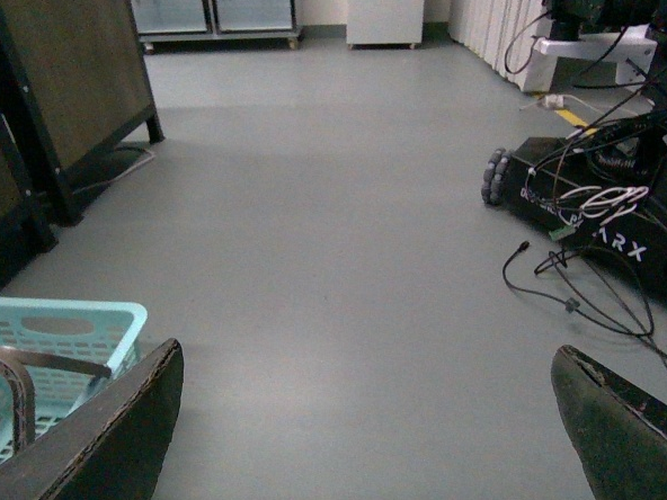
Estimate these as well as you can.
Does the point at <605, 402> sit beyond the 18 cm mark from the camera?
nope
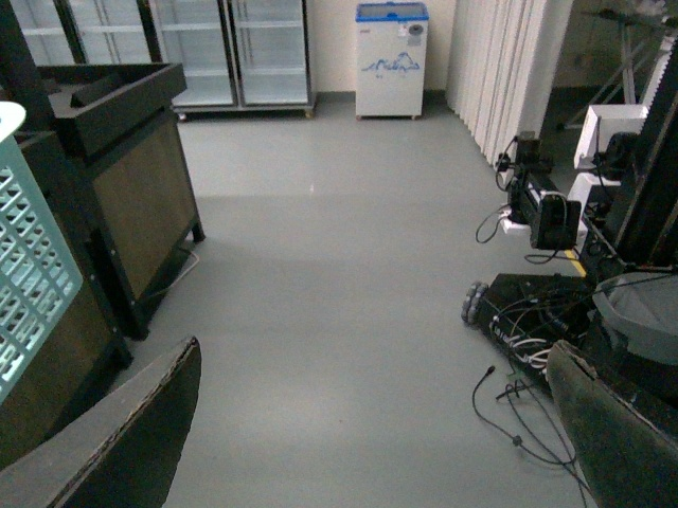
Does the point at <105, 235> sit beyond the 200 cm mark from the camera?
nope
